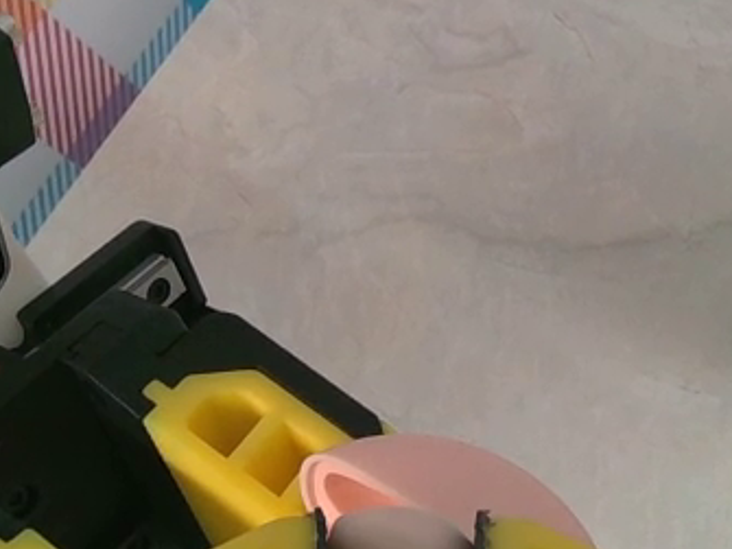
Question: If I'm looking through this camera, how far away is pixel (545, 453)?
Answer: 0.386 metres

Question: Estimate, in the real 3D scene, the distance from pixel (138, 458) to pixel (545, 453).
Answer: 0.264 metres

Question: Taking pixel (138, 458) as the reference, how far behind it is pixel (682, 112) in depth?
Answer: 0.268 metres

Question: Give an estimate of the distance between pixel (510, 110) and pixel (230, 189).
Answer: 0.205 metres

